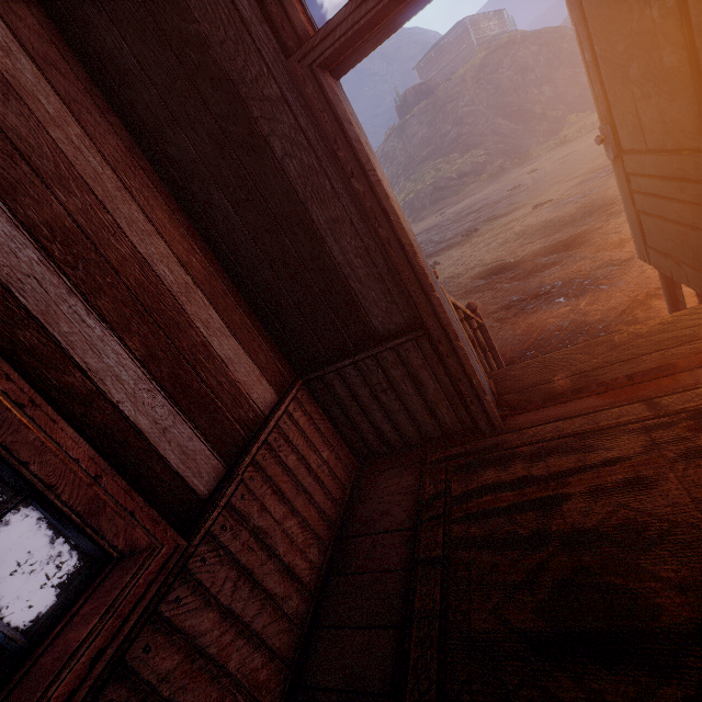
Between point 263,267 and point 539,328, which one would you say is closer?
point 263,267

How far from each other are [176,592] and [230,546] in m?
0.29

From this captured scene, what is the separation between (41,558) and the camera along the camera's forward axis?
287 inches

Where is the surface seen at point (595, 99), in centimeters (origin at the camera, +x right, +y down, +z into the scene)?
(188, -194, 270)

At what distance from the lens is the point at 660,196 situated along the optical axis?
2.37 metres

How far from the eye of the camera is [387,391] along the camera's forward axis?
2.37m

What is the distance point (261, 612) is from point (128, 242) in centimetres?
189

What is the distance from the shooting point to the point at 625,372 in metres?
2.06

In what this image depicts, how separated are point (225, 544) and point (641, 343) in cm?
262

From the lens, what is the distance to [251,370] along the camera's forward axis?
2.18 m

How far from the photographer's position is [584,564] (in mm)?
1386

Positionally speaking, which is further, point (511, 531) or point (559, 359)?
point (559, 359)

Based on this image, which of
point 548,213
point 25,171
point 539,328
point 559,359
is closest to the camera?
point 25,171

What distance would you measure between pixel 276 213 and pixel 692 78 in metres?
2.11

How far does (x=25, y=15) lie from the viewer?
1725 mm

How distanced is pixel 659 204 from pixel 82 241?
345cm

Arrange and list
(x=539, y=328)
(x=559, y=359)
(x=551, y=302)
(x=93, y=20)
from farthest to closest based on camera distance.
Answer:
(x=551, y=302) → (x=539, y=328) → (x=559, y=359) → (x=93, y=20)

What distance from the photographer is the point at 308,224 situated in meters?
2.00

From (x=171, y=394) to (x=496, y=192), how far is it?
19252 mm

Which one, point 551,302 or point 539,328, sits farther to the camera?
point 551,302

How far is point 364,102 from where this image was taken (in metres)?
72.9

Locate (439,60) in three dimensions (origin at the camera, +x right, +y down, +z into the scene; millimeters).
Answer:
(11037, -36265, 43875)

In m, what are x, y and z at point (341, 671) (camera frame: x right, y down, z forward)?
(-0.04, 1.41, 1.54)
